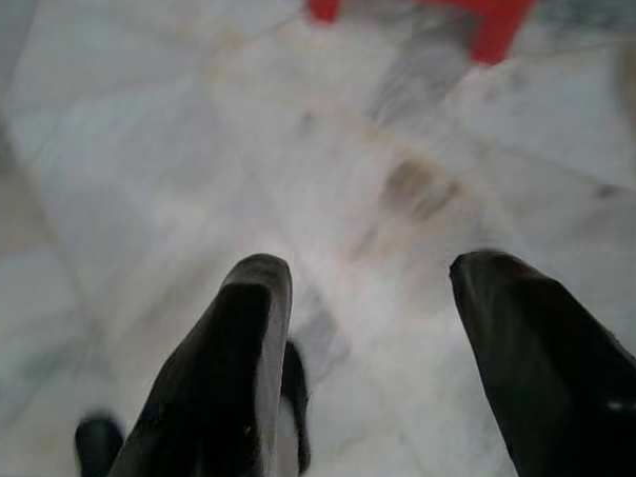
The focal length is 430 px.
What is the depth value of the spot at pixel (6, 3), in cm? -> The depth is 80.5 cm.
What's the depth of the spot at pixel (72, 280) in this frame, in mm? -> The depth is 655 mm.
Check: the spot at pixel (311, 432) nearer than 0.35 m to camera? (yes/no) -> no
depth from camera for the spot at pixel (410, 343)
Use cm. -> 62.7 cm.
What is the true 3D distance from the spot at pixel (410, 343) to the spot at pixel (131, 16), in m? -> That's roughly 0.772 m.
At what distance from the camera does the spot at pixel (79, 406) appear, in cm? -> Approximately 62.5 cm.
